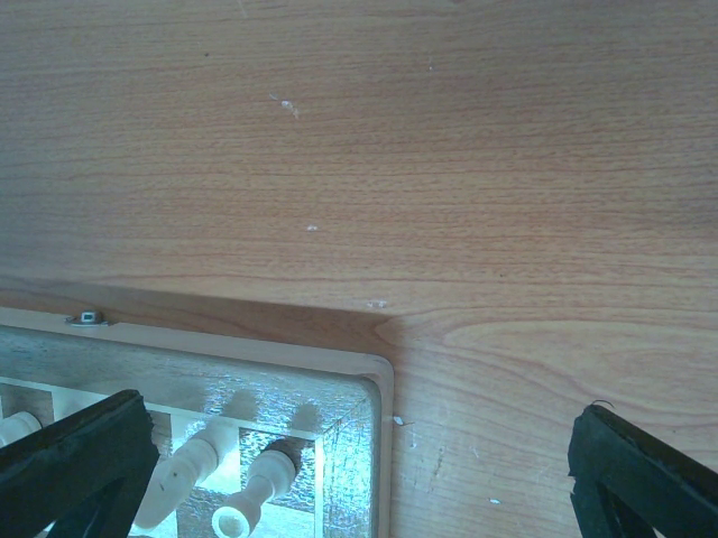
Of the surface at column 35, row 49 and the surface at column 467, row 399, the lower depth value goes to the surface at column 467, row 399.
The estimated distance from the surface at column 35, row 49 to the surface at column 140, row 378 is 0.15 m.
Going straight from the surface at column 590, row 57 to the surface at column 244, row 299 covers 0.15 m.
Looking at the surface at column 664, row 439 and the surface at column 202, row 163, the camera sits closer to the surface at column 664, row 439.
The surface at column 244, row 299 has a depth from the camera of 0.18 m.
The distance between the lens and the surface at column 140, row 378 is 0.17 m.
